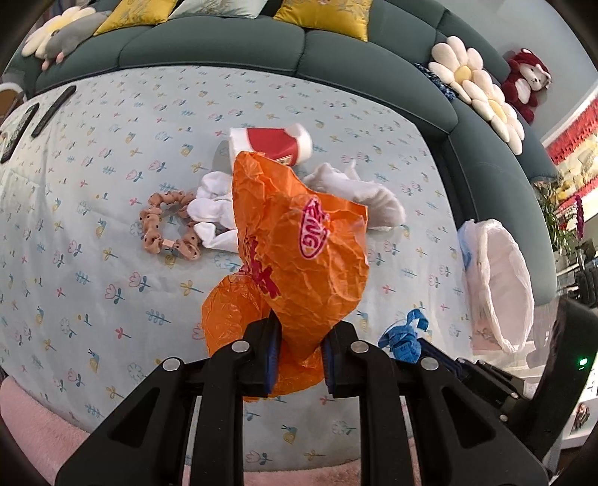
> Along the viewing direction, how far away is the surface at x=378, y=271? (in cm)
24.1 cm.
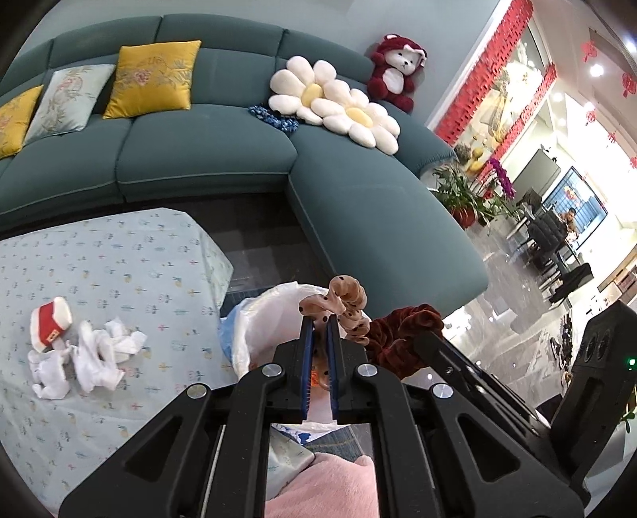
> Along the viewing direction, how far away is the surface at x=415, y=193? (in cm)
100.1 cm.
